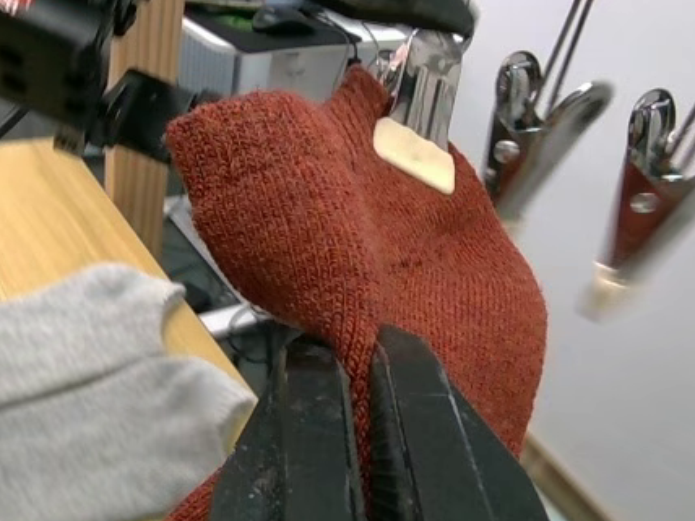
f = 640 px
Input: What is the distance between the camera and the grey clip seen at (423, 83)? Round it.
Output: 15 cm
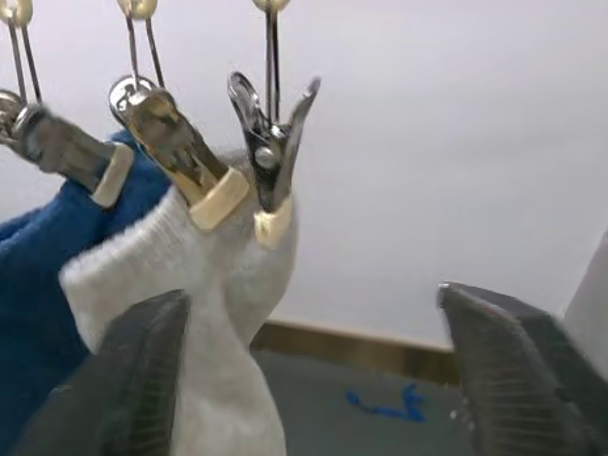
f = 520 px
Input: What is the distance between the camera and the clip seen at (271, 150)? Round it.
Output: 16 cm
